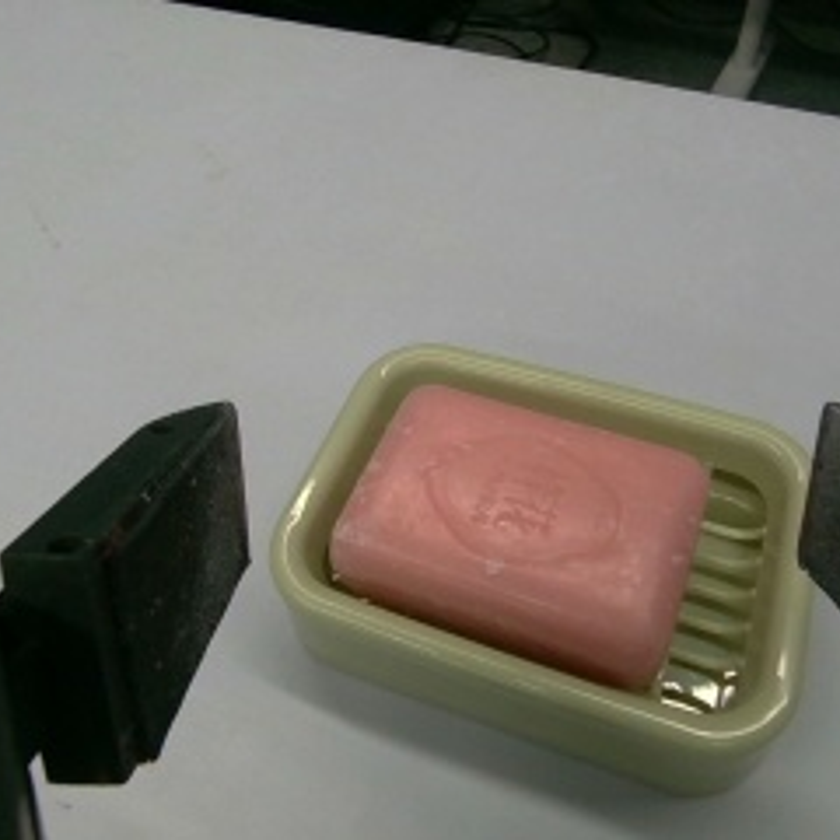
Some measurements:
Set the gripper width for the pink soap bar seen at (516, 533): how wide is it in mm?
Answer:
approximately 74 mm
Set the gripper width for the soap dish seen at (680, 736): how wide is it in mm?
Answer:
approximately 119 mm
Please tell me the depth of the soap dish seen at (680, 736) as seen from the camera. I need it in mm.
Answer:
approximately 152 mm
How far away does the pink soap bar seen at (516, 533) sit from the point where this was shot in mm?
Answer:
approximately 165 mm
